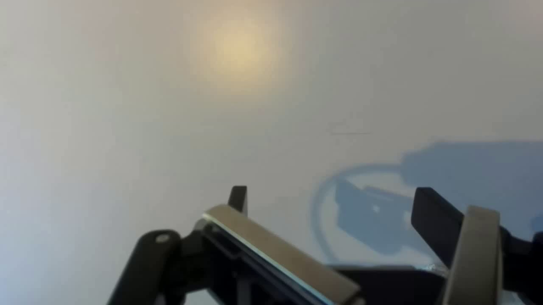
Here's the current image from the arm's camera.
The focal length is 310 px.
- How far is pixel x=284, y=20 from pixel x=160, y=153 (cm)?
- About 17.7 cm
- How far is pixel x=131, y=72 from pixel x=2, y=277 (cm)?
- About 34.6 cm
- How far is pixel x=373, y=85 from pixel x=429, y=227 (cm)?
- About 14.6 cm
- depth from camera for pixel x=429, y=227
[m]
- About 0.147 m
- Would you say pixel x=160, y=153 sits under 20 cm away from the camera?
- No
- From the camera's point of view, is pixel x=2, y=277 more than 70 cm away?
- No
